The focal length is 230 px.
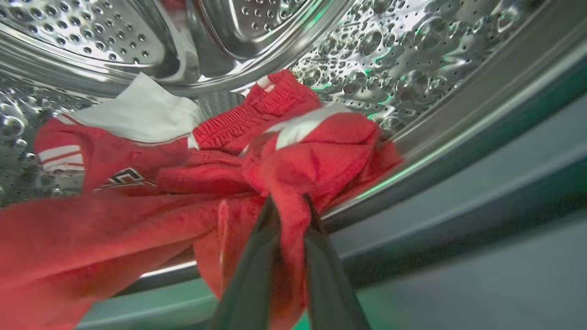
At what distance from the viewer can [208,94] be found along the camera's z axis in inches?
11.71

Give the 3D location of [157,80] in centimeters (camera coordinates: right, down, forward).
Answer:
(-18.1, -10.6, 29.9)

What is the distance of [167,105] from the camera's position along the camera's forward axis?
0.288 metres

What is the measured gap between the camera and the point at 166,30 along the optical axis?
0.885ft

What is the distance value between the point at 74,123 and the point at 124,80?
9.0cm

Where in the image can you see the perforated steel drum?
(403,55)

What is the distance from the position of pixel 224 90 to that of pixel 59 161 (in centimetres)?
19.0

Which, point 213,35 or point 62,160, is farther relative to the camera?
point 213,35

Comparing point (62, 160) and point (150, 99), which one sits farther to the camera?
point (150, 99)

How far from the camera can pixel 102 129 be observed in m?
0.234

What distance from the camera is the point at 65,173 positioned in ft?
0.688

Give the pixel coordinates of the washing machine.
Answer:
[463,142]

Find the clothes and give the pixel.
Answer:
[151,184]

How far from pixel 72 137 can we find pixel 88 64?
0.382 feet

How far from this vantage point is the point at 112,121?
0.833 feet

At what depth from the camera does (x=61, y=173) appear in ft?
0.683

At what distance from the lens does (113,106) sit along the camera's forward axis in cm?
26.4

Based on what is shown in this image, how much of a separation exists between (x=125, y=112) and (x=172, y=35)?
0.365 feet

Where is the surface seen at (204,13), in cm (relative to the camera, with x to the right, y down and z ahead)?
(-10.5, -17.4, 26.4)
